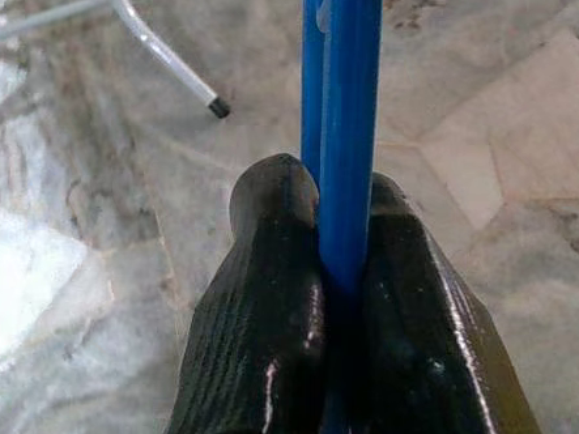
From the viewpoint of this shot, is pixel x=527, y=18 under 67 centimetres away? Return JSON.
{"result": false}
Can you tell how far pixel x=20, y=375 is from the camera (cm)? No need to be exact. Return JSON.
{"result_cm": 72}
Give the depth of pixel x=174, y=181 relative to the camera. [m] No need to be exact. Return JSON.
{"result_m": 0.83}
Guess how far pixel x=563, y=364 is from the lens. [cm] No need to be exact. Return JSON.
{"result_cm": 77}
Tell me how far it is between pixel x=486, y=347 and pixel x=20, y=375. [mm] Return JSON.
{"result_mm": 789}
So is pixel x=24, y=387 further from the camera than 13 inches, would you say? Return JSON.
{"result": true}
